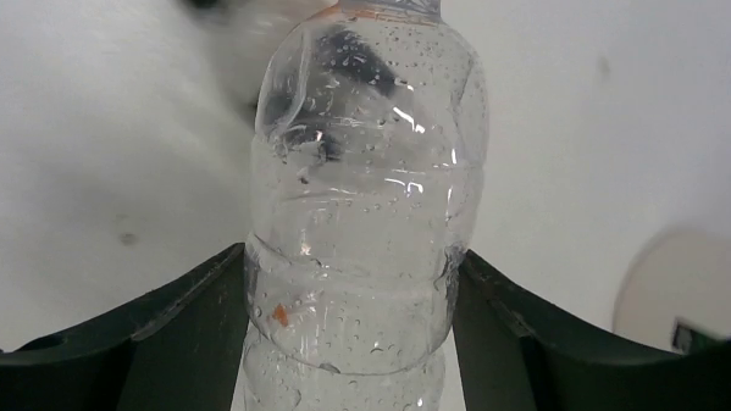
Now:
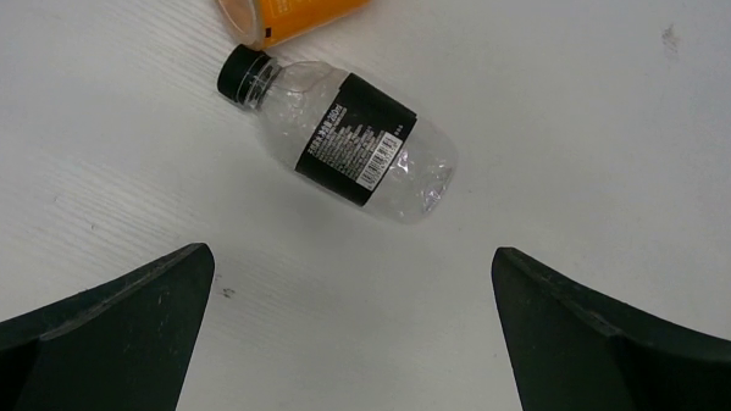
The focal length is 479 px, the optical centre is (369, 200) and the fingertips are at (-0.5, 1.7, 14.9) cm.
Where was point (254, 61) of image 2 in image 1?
out of view
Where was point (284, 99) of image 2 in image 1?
[258, 23]
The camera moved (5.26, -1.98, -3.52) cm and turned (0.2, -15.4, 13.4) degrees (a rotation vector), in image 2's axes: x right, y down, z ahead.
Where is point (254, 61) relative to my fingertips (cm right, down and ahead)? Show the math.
Same point in image 1: out of view, so can't triangulate
Depth ≈ 24.8 cm
Right of the camera = (x - centre x) * depth / focal length = (254 - 369) * 24.8 / 479 = -6.0 cm
Down from the camera = (y - centre y) * depth / focal length = (61 - 200) * 24.8 / 479 = -7.2 cm
From the fingertips = (right, down, depth) - fingertips = (-6.0, -7.2, 24.8) - (-0.5, 1.7, 14.9) = (-5.5, -8.9, 9.9) cm
If I closed now, would that point be between the fingertips? no
